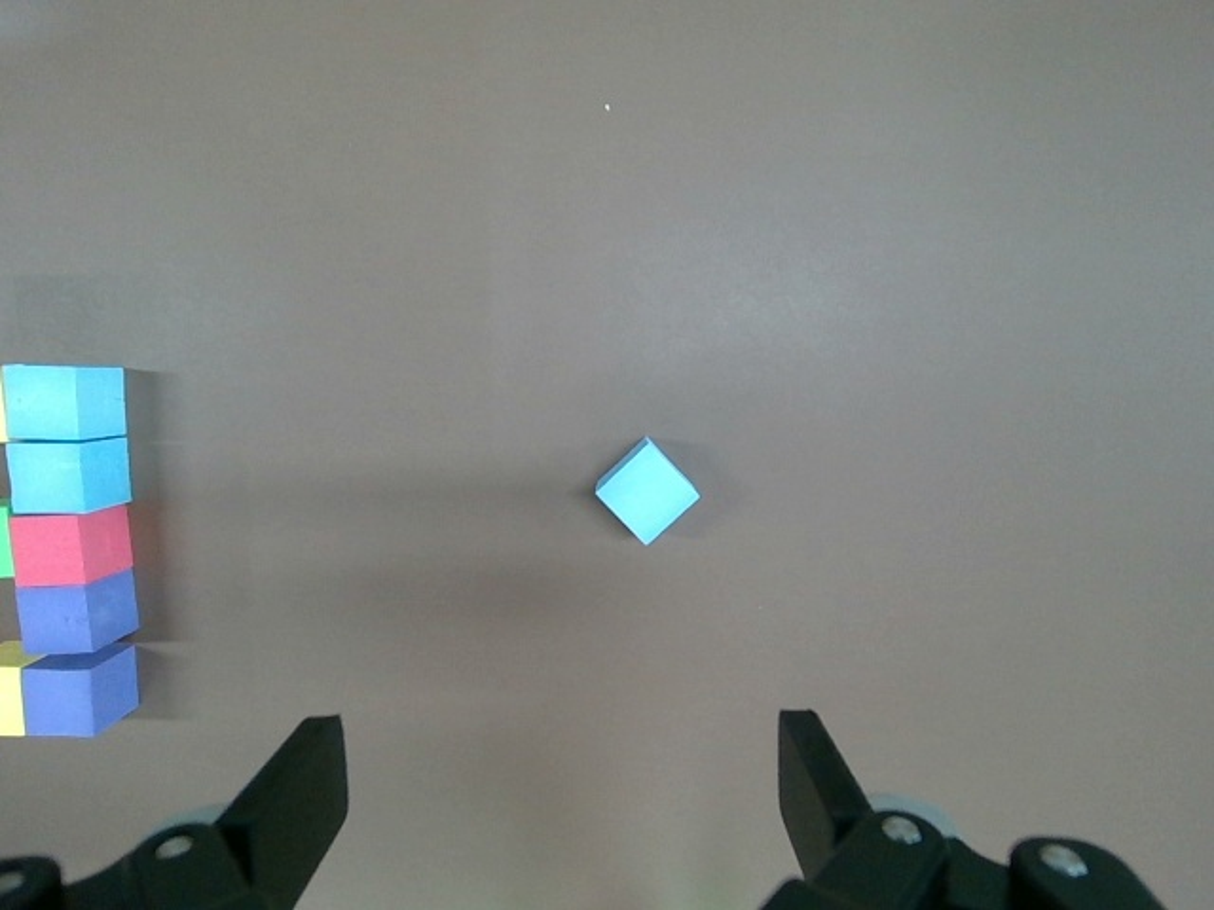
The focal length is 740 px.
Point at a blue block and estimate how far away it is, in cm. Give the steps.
Position in the image: (73, 617)
Opposite edges: (74, 586), (85, 652)
Apparent span = √((85 − 74)² + (652 − 586)²) = 67 px
Real span ≈ 5.8 cm
Depth = focal length × real span ÷ apparent span = 740 × 5.8 ÷ 67 = 64.1 cm
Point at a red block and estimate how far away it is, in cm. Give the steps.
Position in the image: (57, 548)
Opposite edges: (68, 516), (75, 584)
Apparent span = √((75 − 68)² + (584 − 516)²) = 68 px
Real span ≈ 5.8 cm
Depth = focal length × real span ÷ apparent span = 740 × 5.8 ÷ 68 = 63.1 cm
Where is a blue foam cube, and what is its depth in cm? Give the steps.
Position in the image: (57, 478)
Opposite edges: (67, 441), (70, 511)
Apparent span = √((70 − 67)² + (511 − 441)²) = 70 px
Real span ≈ 5.8 cm
Depth = focal length × real span ÷ apparent span = 740 × 5.8 ÷ 70 = 61.3 cm
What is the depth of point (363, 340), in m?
0.64
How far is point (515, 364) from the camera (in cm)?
63.7
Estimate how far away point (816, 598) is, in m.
0.66
